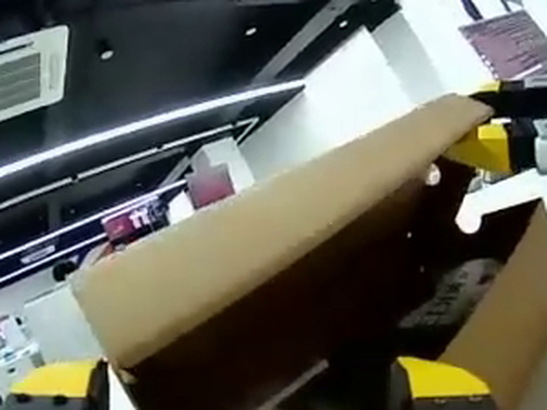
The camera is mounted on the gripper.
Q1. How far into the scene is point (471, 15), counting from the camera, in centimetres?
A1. 86.0 centimetres

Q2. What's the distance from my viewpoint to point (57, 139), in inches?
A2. 139.1 inches

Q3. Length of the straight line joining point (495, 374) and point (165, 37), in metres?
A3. 3.601 metres

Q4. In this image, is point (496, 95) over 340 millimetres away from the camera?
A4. No

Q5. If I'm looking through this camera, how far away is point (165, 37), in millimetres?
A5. 3187 millimetres

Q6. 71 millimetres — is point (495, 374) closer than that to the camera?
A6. No

